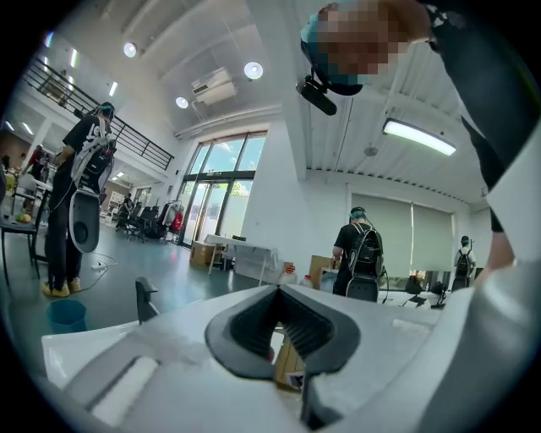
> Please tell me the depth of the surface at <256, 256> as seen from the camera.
Looks like 88.9 inches.
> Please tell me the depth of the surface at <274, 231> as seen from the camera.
Looks like 109.1 inches.
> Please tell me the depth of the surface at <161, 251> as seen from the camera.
Looks like 94.3 inches.
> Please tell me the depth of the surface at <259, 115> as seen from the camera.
Looks like 136.3 inches.
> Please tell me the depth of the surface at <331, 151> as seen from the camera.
Looks like 80.6 inches.
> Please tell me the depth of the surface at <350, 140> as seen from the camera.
Looks like 65.5 inches.
